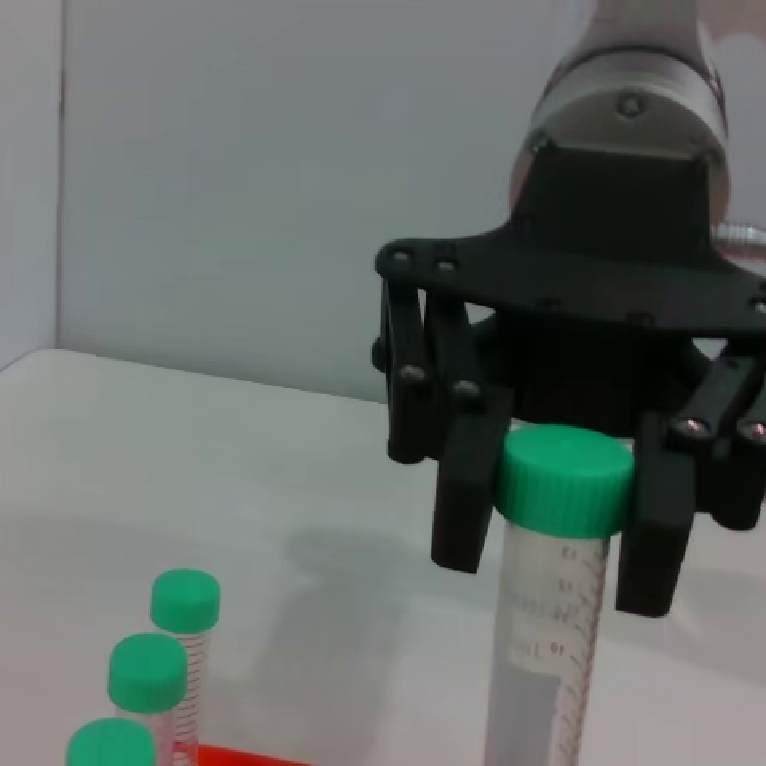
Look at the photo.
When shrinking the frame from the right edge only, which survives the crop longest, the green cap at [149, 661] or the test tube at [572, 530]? the green cap
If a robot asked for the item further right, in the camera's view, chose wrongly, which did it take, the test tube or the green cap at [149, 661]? the green cap
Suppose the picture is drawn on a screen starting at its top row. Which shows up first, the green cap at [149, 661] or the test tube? the test tube
